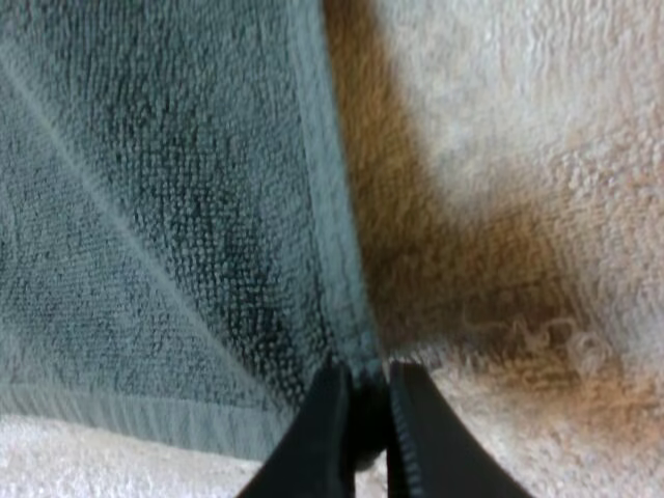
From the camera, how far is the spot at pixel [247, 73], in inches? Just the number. 5.6
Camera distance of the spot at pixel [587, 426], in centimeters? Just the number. 15.5
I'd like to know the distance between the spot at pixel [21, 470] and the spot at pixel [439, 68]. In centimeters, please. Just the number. 20.6
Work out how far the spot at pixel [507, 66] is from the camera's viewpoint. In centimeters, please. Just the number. 15.3
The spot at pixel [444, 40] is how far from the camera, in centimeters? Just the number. 15.8
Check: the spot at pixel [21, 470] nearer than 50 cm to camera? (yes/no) Yes.
